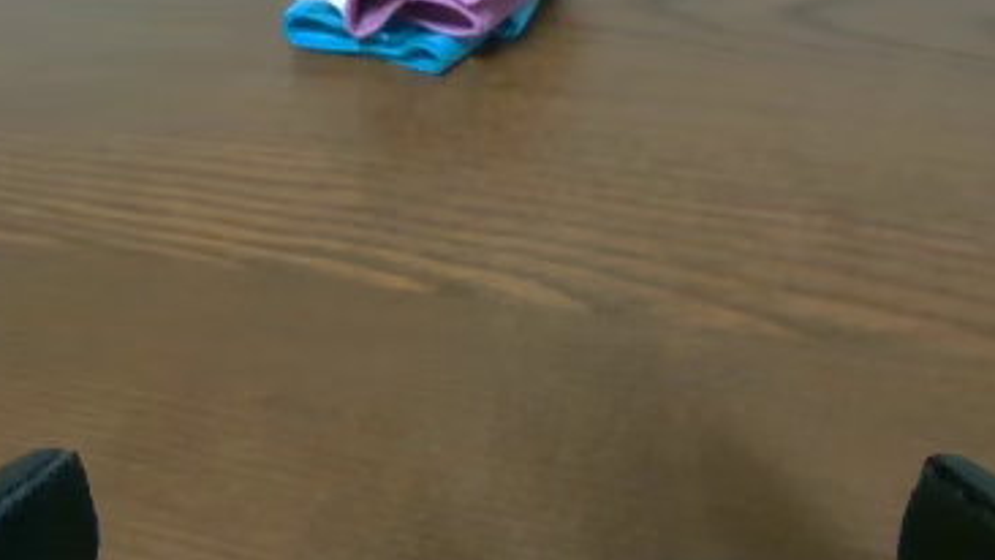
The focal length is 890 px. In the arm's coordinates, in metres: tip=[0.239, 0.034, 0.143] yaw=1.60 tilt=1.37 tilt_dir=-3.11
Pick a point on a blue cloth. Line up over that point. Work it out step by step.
Blue cloth: pixel (414, 47)
Going straight down, the gripper lands: below the picture
Error right in the picture ~ -0.043 m
Error up in the picture ~ 0.356 m
Picture right, in the arm's axes = (cos(yaw), sin(yaw)) = (cos(1.60), sin(1.60)) = (-0.029, 1.000)
Picture up, in the arm's axes = (-sin(yaw), cos(yaw)) = (-1.000, -0.029)
Move = error right * picture right + error up * picture up = -0.043 * (-0.029, 1.000) + 0.356 * (-1.000, -0.029) = (-0.355, -0.053) m
Target = tip + move = (0.239, 0.034) + (-0.355, -0.053) = (-0.116, -0.019) m
Distance to move = sqrt((-0.355)**2 + (-0.053)**2) = 0.359 m
Lined up already (within 0.02 m)? 0.359 >= 0.02, so no
